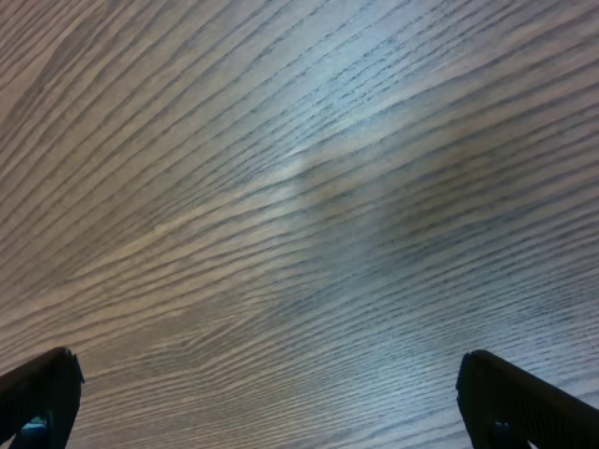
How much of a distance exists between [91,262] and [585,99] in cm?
28.2

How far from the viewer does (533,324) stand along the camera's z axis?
207 millimetres

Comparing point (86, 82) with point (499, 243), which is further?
point (86, 82)

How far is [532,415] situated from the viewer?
7.3cm

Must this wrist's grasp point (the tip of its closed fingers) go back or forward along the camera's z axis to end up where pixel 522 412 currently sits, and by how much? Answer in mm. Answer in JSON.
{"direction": "back", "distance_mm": 19}

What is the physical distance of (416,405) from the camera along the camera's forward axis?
23.5 cm

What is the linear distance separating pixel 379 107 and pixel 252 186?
0.251 ft

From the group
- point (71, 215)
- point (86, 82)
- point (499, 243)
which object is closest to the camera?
point (499, 243)

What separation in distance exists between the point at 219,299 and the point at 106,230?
85mm

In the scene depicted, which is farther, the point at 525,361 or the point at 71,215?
the point at 71,215

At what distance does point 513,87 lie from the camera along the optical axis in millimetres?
181

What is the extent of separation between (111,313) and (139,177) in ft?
0.331

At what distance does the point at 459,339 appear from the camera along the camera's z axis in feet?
0.715

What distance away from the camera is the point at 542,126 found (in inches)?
7.19

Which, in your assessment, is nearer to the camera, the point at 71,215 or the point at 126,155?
the point at 126,155

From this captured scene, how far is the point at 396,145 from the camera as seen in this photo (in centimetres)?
19.8

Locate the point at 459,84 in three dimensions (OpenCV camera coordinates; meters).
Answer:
(0.071, -0.062, 0.185)

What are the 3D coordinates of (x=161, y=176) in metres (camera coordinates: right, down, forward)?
(-0.081, -0.028, 0.230)

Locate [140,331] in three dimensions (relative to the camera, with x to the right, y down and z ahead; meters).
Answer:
(-0.108, 0.072, 0.266)

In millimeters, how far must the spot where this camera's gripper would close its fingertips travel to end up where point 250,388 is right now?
180

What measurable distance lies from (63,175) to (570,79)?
273 mm

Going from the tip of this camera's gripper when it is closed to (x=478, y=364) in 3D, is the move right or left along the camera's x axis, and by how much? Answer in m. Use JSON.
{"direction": "right", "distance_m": 0.046}

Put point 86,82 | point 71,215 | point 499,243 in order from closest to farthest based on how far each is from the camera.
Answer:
point 499,243 < point 86,82 < point 71,215

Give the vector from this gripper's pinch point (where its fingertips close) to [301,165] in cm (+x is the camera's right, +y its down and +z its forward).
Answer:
(0.8, -6.5, 11.6)

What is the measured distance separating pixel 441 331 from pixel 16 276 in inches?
11.32

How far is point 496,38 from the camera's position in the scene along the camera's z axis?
0.177 metres

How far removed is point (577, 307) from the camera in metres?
0.201
